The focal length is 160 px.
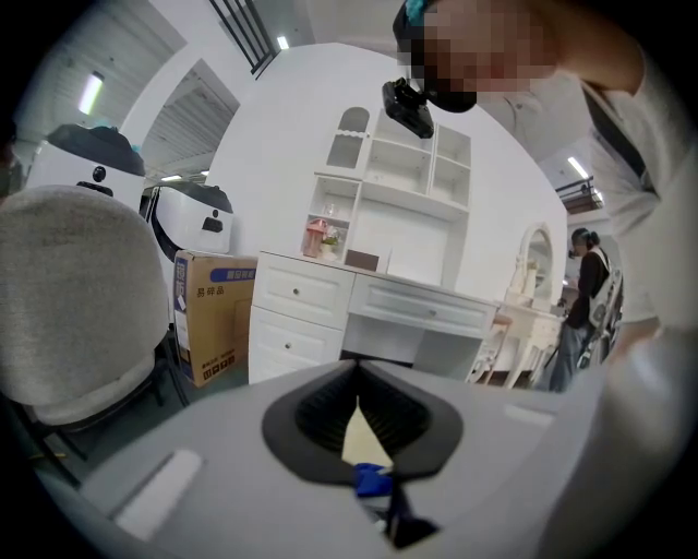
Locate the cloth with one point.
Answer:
(371, 478)

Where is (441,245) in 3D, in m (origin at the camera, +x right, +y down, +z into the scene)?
(0.660, -0.254, 1.130)

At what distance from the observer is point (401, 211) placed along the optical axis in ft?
3.70

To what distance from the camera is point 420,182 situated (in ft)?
3.38

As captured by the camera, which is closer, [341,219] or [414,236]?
[341,219]

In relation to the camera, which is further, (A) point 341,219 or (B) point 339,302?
(A) point 341,219

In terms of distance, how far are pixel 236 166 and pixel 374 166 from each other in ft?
4.14

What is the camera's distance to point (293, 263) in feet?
1.90

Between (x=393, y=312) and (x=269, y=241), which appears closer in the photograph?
(x=393, y=312)

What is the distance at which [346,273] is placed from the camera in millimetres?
570

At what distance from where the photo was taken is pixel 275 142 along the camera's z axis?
1.12 metres

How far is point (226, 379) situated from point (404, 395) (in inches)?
43.43

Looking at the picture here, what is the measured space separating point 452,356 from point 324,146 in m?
1.46

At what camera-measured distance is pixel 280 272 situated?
585mm

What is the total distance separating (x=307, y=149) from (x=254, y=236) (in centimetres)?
83.6

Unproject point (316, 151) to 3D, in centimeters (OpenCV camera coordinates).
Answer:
(-29.0, -102.9, 110.9)

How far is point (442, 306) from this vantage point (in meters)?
0.56

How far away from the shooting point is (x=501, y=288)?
1.15 meters
